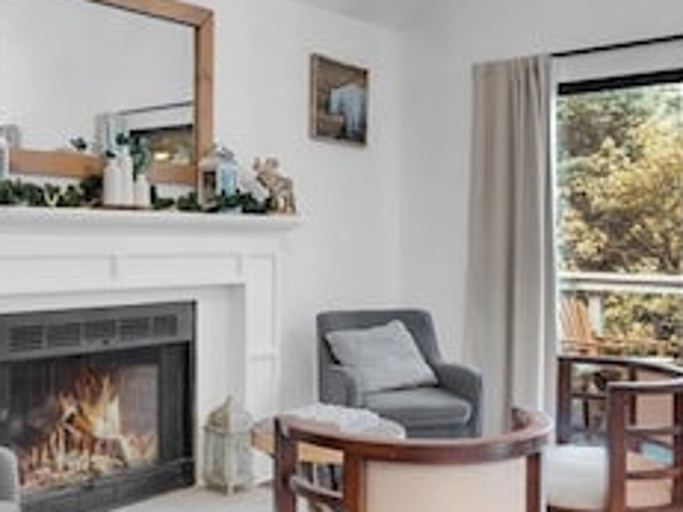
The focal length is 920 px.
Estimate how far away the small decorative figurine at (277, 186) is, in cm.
461.7
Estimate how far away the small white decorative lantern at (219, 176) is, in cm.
438.7
